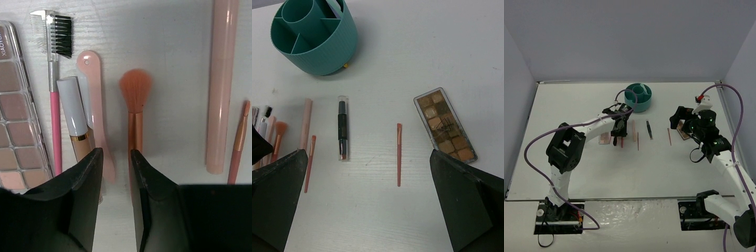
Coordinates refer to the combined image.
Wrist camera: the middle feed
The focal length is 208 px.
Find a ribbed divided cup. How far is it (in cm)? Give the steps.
Location: (326, 55)
Edge pixels: (271, 37), (357, 37)
Apparent size = 357 - 271 = 86 px
Physical size ~ 16.0 cm
Distance from the camera = focal length * physical size / apparent size = 208 * 16.0 / 86 = 38.7 cm
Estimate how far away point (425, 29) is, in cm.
39.3
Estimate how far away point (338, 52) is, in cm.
36.7
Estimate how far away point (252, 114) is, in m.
0.455
